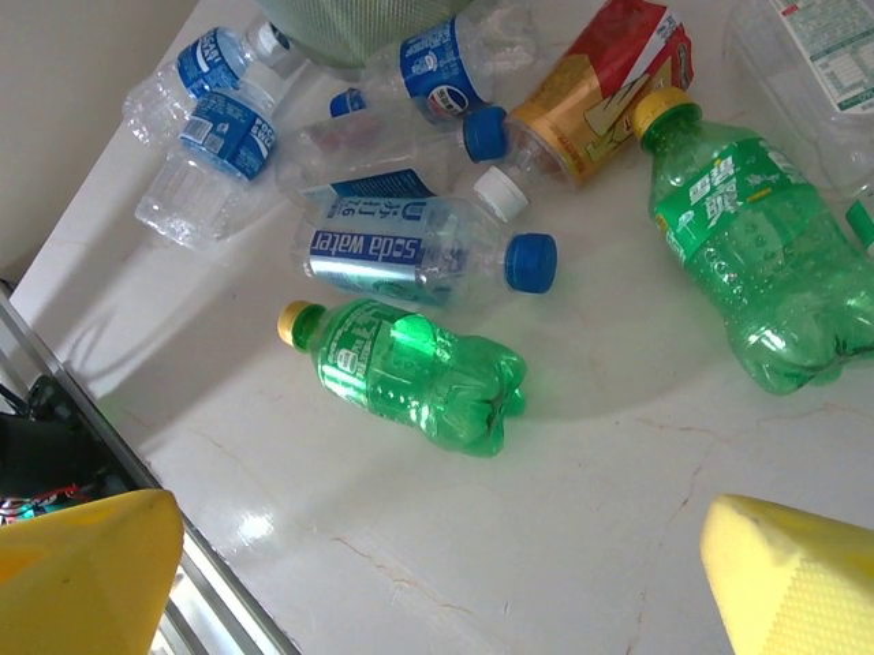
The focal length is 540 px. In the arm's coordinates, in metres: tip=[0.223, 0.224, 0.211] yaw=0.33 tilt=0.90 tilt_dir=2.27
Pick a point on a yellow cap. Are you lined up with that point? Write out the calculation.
Yellow cap: at (288, 324)
Spot straight below the gripper: (606, 523)
Offset right in the image ≈ -0.173 m
Offset up in the image ≈ 0.114 m
Image right, in the arm's axes = (cos(yaw), sin(yaw)) = (cos(0.33), sin(0.33)) = (0.946, 0.324)
Image up, in the arm's axes = (-sin(yaw), cos(yaw)) = (-0.324, 0.946)
Move = offset right × image right + offset up × image up = -0.173 × (0.946, 0.324) + 0.114 × (-0.324, 0.946) = (-0.201, 0.052) m
Goal = tip + move = (0.223, 0.224) + (-0.201, 0.052) = (0.022, 0.276) m
Distance to move = √((-0.201)² + 0.052²) = 0.208 m
Lined up (within 0.02 m)? 0.208 ≥ 0.02, so no
